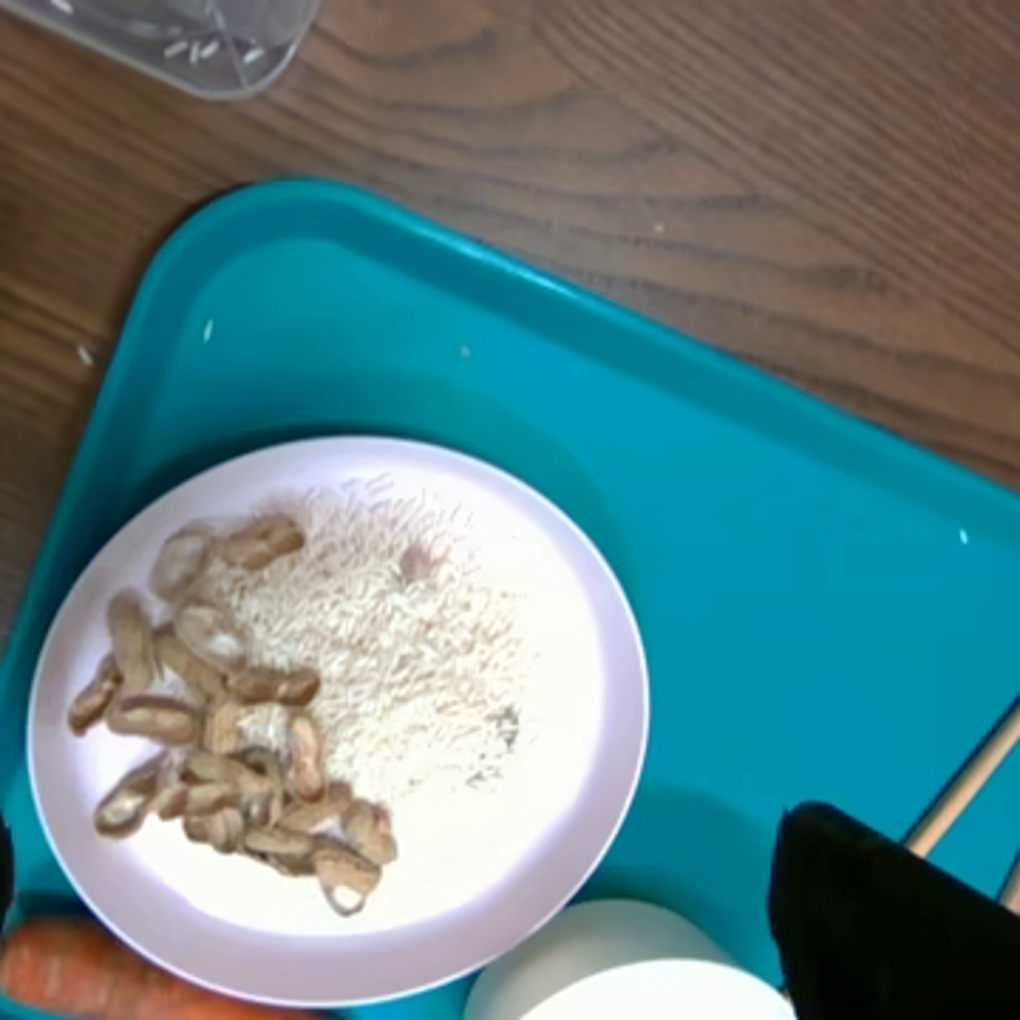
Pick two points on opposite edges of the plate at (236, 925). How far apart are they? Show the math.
Actual size ~ 18.6 cm
Edge pixels: (29, 721), (647, 721)
Size in pixels = 647 - 29 = 618 px
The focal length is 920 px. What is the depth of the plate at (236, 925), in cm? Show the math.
Depth = focal length * actual size / size in pixels = 920 * 18.6 / 618 = 27.7 cm
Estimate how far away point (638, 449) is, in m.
0.29
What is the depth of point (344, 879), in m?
0.30
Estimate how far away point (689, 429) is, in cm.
29.0
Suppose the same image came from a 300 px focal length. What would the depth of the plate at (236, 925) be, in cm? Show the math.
Depth = focal length * actual size / size in pixels = 300 * 18.6 / 618 = 9.0 cm
